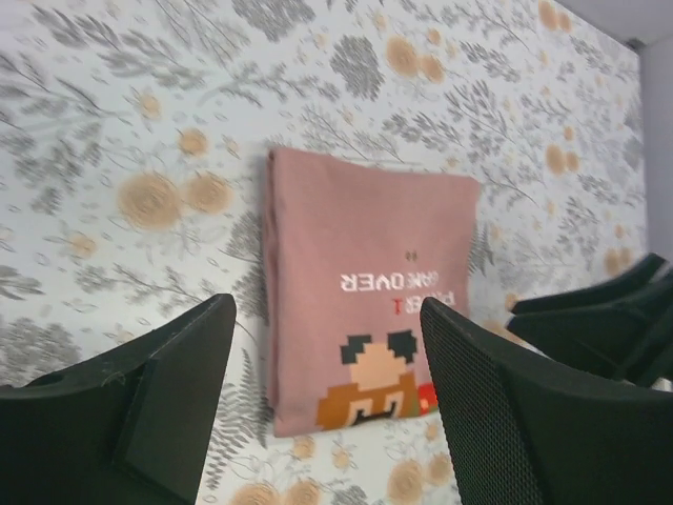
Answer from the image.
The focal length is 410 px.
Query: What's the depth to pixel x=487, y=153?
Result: 46.7 centimetres
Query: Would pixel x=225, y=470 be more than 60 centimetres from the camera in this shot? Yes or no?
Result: No
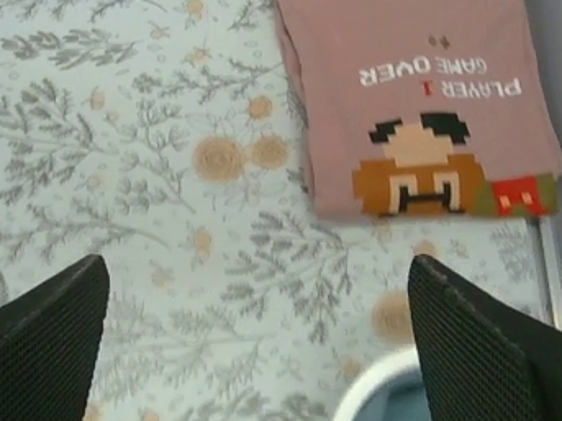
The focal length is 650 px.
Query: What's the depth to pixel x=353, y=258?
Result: 49.1 centimetres
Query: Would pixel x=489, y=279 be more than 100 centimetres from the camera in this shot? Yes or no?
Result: No
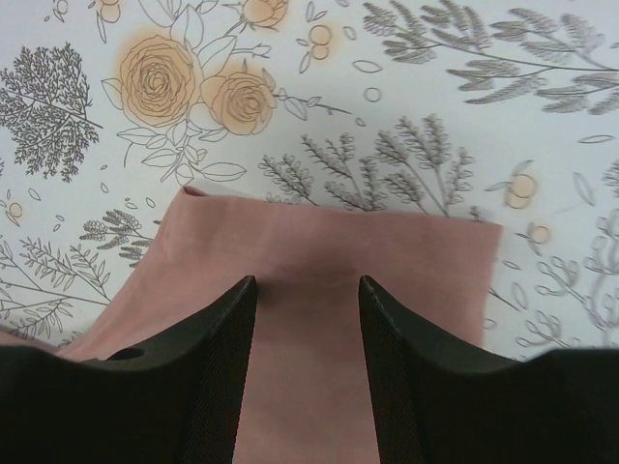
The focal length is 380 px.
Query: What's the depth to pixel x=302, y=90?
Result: 15.7 centimetres
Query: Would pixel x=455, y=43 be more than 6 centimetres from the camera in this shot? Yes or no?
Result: Yes
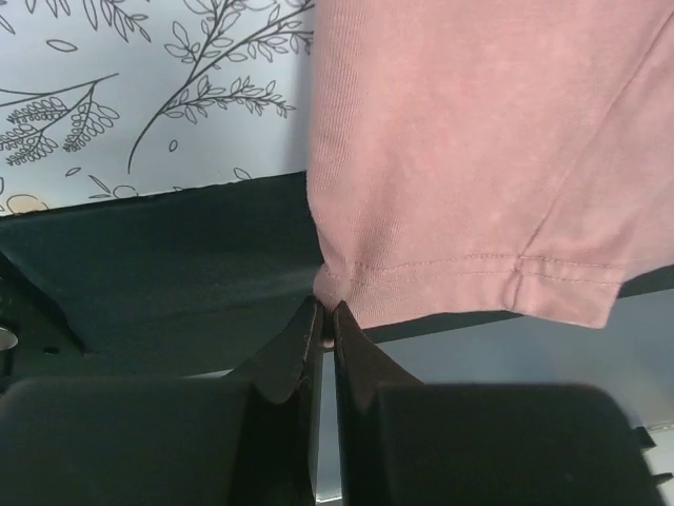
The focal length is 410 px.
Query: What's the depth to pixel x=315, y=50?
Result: 10.0 centimetres
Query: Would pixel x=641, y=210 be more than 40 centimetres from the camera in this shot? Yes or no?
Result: No
